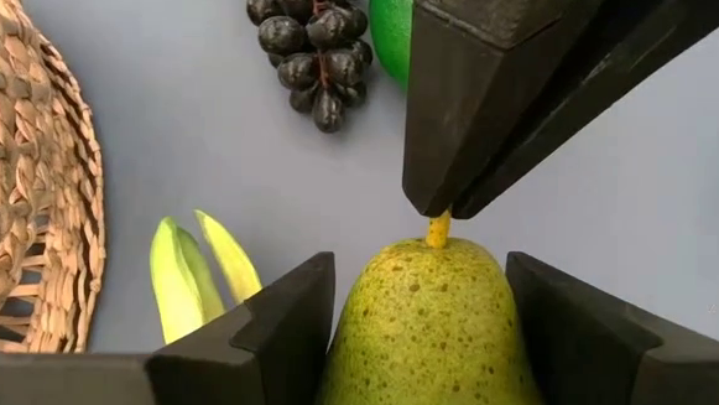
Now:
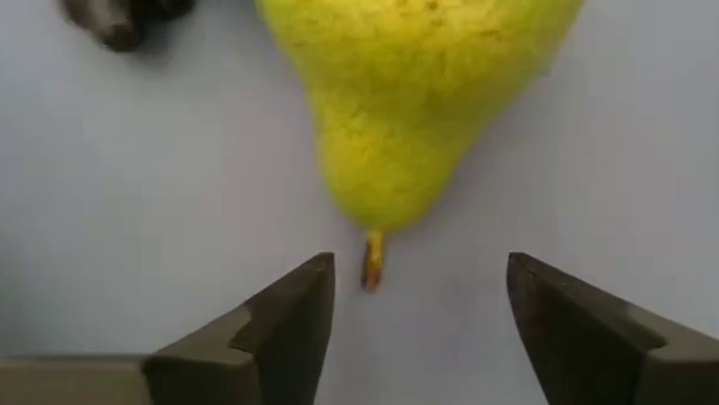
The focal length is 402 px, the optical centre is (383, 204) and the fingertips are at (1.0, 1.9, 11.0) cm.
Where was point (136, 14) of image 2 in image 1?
[344, 111]
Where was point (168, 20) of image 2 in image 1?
[353, 110]
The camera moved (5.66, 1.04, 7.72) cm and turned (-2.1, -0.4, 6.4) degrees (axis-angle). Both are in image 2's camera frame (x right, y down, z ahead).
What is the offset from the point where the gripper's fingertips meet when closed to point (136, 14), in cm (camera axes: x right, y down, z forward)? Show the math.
In image 1: (344, 111)
Lens distortion: small
With the camera's turn undone = (344, 111) rotated by (2.1, 0.4, -6.4) degrees = (335, 100)
Shift in x = 335 - 136 = 199 px
Pixels from centre = 335 - 383 = -48 px
Depth = (focal length · move right - pixels from centre · move ahead) / shift = (402 · 5.66 - (-48) · 7.72) / 199 = (2275.32 - (-370.56)) / 199 = 2645.88 / 199 = 13.3 cm
Right of the camera ≈ -8.3 cm
Down from the camera ≈ -6.4 cm
From the fingertips = (right, down, depth) - fingertips = (-8.3, -6.4, 13.3) - (1.0, 1.9, 11.0) = (-9.3, -8.3, 2.3) cm
Between the fingers? no
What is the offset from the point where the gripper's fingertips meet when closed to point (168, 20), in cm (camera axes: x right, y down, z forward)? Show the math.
In image 1: (353, 110)
Lens distortion: small
With the camera's turn undone = (353, 110) rotated by (2.1, 0.4, -6.4) degrees = (344, 98)
Shift in x = 344 - 168 = 176 px
Pixels from centre = 344 - 383 = -39 px
Depth = (focal length · move right - pixels from centre · move ahead) / shift = (402 · 5.66 - (-39) · 7.72) / 176 = (2275.32 - (-301.08)) / 176 = 2576.4 / 176 = 14.6 cm
Right of the camera = (x - centre x) · depth / focal length = (168 - 383) · 14.6 / 402 = -7.8 cm
Down from the camera = (y - centre y) · depth / focal length = (20 - 204) · 14.6 / 402 = -6.7 cm
From the fingertips = (right, down, depth) - fingertips = (-7.8, -6.7, 14.6) - (1.0, 1.9, 11.0) = (-8.8, -8.6, 3.6) cm
Between the fingers? no
